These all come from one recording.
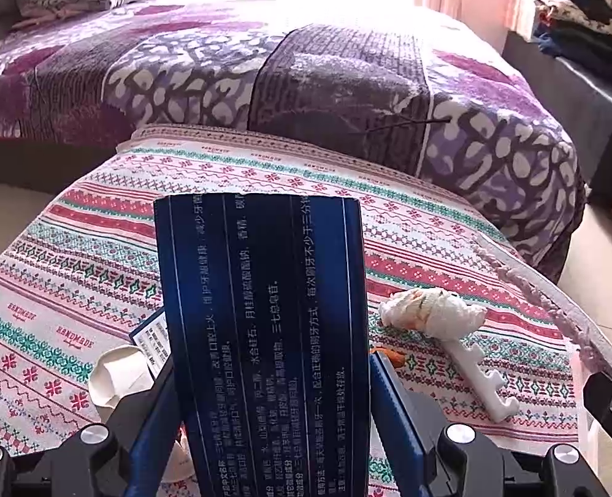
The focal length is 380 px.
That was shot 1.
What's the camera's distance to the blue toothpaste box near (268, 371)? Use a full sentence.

The camera sees the blue toothpaste box near (268, 371) at a depth of 0.098 meters.

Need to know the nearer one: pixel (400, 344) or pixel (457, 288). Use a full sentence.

The nearer to the camera, of pixel (400, 344) and pixel (457, 288), is pixel (400, 344).

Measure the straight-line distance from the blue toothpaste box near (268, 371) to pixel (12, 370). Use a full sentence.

The blue toothpaste box near (268, 371) and pixel (12, 370) sit about 0.277 meters from each other.

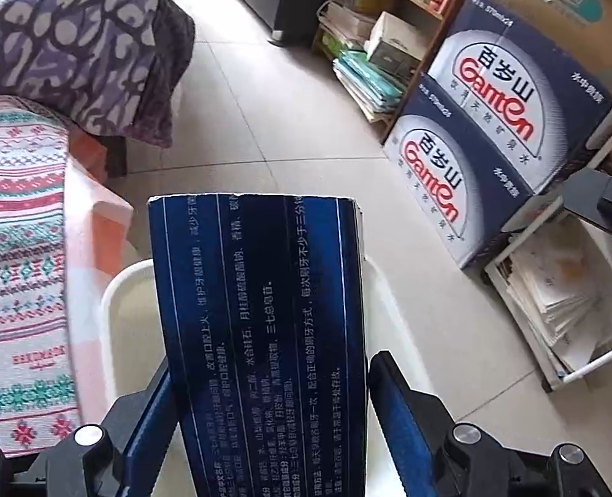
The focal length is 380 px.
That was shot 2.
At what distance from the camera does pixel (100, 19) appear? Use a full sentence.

In camera coordinates, pixel (100, 19) has a depth of 0.363 meters.

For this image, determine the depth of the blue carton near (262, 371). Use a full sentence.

As far as I can tell, the blue carton near (262, 371) is 0.096 meters from the camera.

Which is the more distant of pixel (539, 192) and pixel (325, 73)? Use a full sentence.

When pixel (539, 192) and pixel (325, 73) are compared by camera distance, the farther is pixel (325, 73).

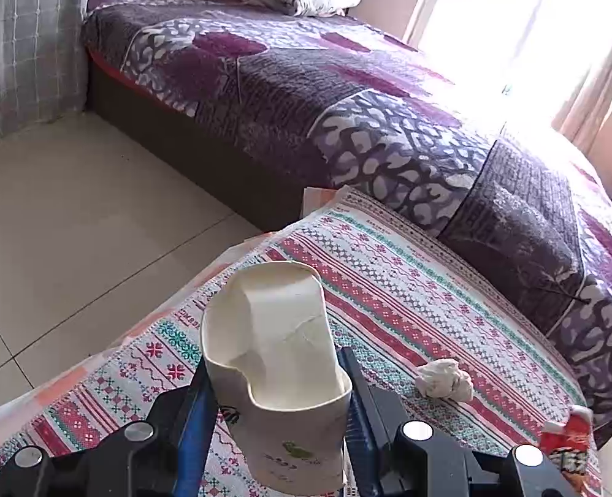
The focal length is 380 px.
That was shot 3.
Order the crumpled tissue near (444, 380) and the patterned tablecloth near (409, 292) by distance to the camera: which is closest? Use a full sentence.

Out of the crumpled tissue near (444, 380) and the patterned tablecloth near (409, 292), closest to the camera is the crumpled tissue.

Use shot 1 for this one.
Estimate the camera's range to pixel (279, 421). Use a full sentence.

Pixel (279, 421) has a depth from the camera of 0.098 meters.

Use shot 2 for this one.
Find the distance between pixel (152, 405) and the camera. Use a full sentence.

Relative to the camera, pixel (152, 405) sits at a depth of 0.083 meters.

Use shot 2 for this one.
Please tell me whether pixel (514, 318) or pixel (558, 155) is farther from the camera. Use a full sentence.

Of pixel (514, 318) and pixel (558, 155), the one with the larger depth is pixel (514, 318).

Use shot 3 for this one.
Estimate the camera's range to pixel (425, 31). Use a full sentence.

The estimated depth of pixel (425, 31) from the camera is 2.228 meters.

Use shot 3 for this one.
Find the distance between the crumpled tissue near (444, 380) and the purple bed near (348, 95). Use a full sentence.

The estimated distance from the purple bed near (348, 95) to the crumpled tissue near (444, 380) is 0.555 meters.

